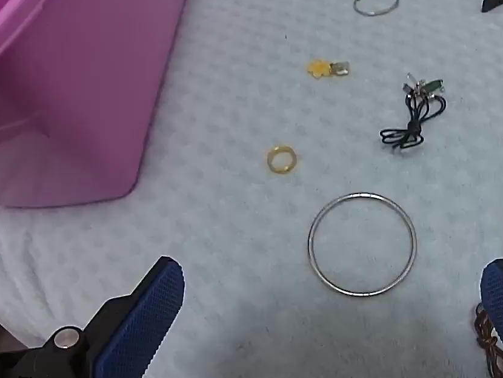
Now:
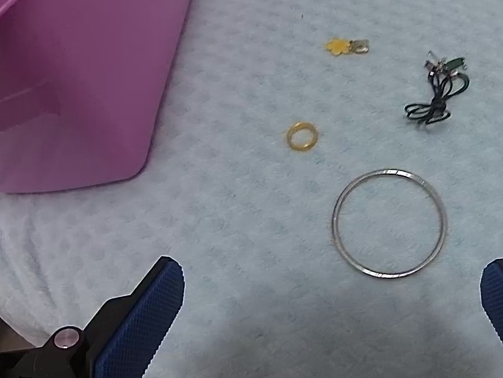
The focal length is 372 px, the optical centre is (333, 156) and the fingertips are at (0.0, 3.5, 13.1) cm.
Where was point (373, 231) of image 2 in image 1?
[346, 252]
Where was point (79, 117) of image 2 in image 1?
[72, 139]
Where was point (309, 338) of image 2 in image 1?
[286, 351]
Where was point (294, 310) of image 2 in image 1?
[272, 325]
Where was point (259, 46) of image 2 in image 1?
[244, 67]
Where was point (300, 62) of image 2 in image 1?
[283, 84]
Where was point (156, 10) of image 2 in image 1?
[144, 32]
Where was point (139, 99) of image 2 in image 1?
[129, 121]
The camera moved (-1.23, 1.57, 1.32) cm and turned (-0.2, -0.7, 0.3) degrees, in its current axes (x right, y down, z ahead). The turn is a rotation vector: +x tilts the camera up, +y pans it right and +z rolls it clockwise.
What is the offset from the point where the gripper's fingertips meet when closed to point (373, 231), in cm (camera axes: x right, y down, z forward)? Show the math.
In image 1: (346, 252)
Lens distortion: small
Corrected for the turn = (346, 252) rotated by (0.2, 0.7, -0.3) degrees = (351, 251)
Shift in x = 351 - 373 = -22 px
Pixels from centre = 351 - 333 = 18 px
Depth = (focal length * move right - pixels from centre * move ahead) / shift = (372 * (-1.23) - 18 * 1.32) / (-22) = (-457.56 - 23.76) / (-22) = -481.32 / (-22) = 21.9 cm
Right of the camera = (x - centre x) * depth / focal length = (373 - 333) * 21.9 / 372 = 2.4 cm
Down from the camera = (y - centre y) * depth / focal length = (231 - 156) * 21.9 / 372 = 4.4 cm
Offset = (right, down, depth) - fingertips = (2.4, 4.4, 21.9) - (0.0, 3.5, 13.1) = (2.4, 0.9, 8.8) cm
Is that point where the fingertips would close? no
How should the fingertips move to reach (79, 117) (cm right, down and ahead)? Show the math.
In image 1: (72, 139)
Lens distortion: too large to triangulate
Estimated depth ≈ 18.3 cm
Right of the camera ≈ -15.1 cm
Down from the camera ≈ -2.3 cm
Offset = (right, down, depth) - fingertips = (-15.1, -2.3, 18.3) - (0.0, 3.5, 13.1) = (-15.1, -5.8, 5.2) cm
Is that point where the fingertips would close? no
